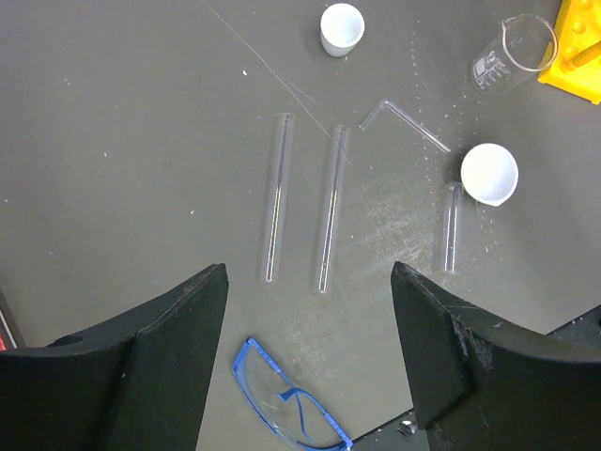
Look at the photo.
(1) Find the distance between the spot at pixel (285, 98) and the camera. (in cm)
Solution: about 39.7 centimeters
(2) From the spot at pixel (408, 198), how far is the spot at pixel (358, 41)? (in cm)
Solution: about 17.2 centimeters
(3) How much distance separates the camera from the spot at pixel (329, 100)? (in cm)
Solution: about 40.2 centimeters
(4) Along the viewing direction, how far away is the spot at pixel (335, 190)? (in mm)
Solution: about 395 millimeters
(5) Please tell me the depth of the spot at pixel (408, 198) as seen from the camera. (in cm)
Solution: about 40.2 centimeters
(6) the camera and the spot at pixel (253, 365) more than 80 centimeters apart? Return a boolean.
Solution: false
